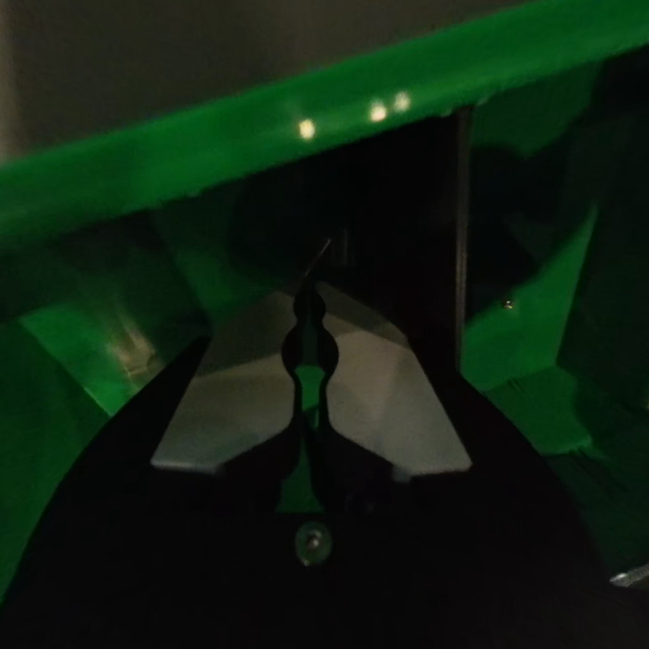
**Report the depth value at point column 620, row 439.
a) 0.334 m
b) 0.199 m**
b) 0.199 m

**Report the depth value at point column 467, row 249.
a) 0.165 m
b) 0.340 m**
a) 0.165 m

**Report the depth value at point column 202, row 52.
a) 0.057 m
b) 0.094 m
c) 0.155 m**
b) 0.094 m

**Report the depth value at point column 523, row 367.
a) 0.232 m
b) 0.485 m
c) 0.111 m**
a) 0.232 m

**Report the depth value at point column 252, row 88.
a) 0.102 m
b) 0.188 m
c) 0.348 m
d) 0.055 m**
a) 0.102 m

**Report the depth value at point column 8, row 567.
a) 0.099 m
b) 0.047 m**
a) 0.099 m

